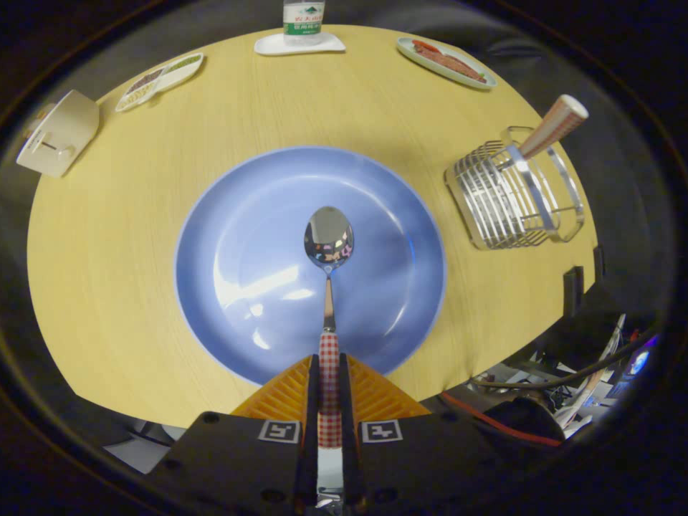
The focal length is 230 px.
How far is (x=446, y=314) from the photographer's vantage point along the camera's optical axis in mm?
190

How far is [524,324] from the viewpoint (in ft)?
0.672

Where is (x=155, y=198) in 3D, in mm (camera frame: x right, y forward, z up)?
(-174, 160, 67)

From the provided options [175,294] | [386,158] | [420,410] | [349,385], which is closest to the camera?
[420,410]

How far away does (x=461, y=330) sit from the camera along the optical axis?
0.626 ft

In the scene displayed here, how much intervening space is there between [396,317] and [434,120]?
0.818 feet

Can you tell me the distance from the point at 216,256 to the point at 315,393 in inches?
5.22

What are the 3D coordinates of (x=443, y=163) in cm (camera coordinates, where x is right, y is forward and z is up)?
(10.3, 20.7, 11.2)

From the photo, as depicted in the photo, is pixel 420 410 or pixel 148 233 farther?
pixel 148 233

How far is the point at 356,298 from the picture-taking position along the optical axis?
0.175m

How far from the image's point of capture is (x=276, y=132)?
18.2cm

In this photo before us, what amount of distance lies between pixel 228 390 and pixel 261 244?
153 mm

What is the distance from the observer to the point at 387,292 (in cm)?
17.7

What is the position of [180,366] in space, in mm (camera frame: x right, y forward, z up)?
(-149, 154, -113)

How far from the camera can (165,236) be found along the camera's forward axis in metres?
0.163

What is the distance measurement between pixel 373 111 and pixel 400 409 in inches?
11.10

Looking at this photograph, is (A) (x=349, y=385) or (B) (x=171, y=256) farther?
(B) (x=171, y=256)

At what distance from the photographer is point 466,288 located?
0.195 metres

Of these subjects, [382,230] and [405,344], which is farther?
[382,230]

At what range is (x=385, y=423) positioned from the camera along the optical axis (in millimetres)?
64

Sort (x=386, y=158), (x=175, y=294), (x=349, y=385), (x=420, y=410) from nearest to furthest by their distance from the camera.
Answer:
(x=420, y=410) → (x=349, y=385) → (x=175, y=294) → (x=386, y=158)

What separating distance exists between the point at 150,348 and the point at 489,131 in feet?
1.626

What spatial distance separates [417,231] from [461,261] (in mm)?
65
